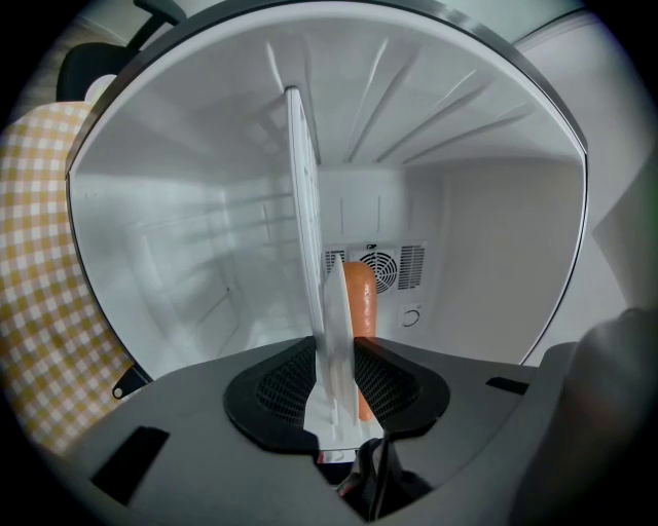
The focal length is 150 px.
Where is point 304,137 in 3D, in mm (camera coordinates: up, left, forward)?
(78, 17, 81)

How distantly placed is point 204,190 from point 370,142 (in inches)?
8.75

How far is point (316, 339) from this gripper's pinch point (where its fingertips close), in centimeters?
2.3

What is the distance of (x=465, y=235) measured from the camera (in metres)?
0.197

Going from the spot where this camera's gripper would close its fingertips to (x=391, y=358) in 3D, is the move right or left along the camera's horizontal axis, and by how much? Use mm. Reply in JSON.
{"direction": "right", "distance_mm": 19}

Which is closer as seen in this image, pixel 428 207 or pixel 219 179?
pixel 219 179

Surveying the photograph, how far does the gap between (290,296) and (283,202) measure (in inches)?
6.50

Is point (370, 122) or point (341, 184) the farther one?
point (341, 184)

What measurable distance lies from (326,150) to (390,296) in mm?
263

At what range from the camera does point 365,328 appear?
14.1 cm

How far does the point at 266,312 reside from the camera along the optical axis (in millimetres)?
290

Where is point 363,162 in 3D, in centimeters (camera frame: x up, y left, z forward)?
(13.4, -4.1, 18.7)

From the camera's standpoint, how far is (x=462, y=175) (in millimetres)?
173

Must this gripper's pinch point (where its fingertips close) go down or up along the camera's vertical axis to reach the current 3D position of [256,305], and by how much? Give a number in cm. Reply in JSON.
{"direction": "down", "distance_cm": 3.3}

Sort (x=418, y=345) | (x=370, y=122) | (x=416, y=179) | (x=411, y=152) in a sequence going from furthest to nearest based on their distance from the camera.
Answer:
(x=418, y=345)
(x=416, y=179)
(x=411, y=152)
(x=370, y=122)

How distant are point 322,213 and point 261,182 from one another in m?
0.106

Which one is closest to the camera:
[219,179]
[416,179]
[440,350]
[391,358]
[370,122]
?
[391,358]

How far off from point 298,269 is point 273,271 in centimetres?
4.5

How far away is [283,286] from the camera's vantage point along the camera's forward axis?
0.894 feet

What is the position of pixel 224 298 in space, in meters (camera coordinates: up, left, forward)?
(-0.060, 0.176, 0.220)

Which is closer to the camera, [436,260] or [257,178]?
[257,178]

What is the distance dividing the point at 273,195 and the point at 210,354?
252 millimetres

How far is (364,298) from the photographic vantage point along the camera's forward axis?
13.4cm

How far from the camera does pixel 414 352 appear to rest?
2.53 inches

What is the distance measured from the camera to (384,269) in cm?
25.8

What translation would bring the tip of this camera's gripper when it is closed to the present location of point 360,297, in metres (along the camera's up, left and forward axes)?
(0.022, -0.016, 0.023)

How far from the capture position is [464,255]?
8.02 inches
